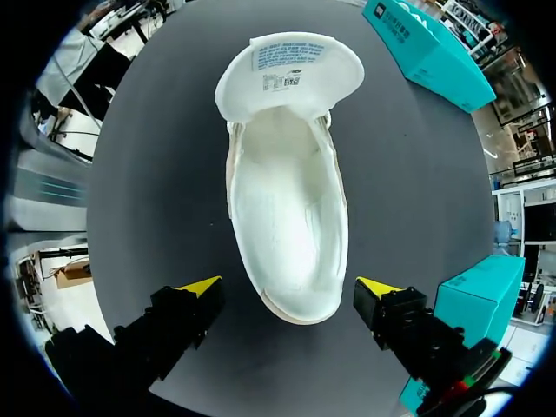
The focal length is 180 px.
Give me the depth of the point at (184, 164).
206 mm.
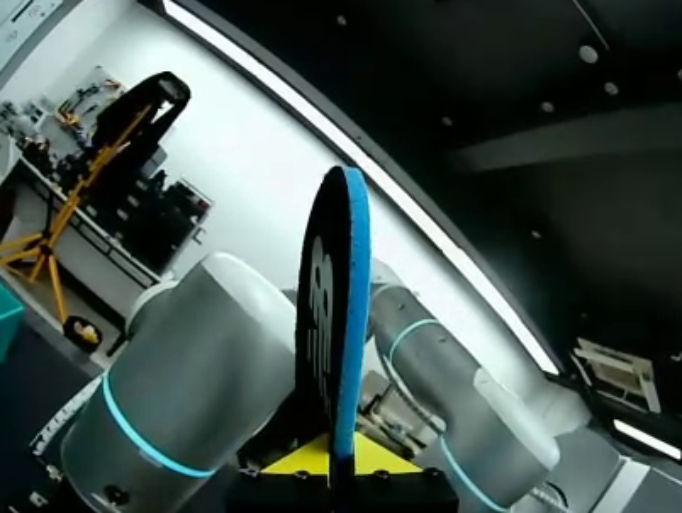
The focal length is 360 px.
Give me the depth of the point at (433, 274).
3598 mm.
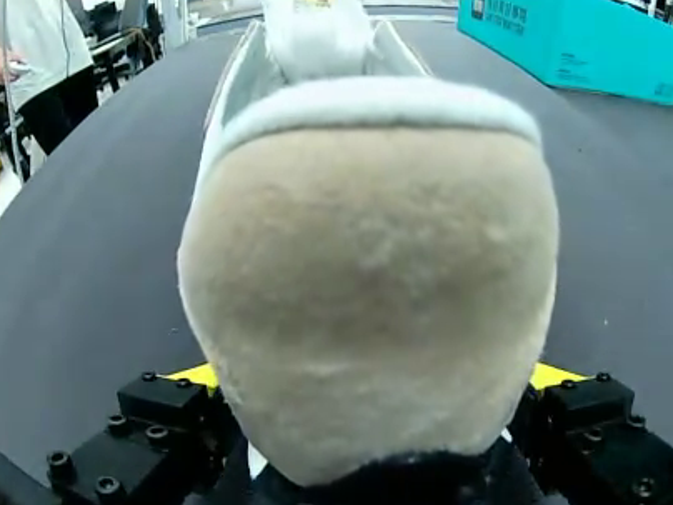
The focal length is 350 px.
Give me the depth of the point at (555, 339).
131 mm.
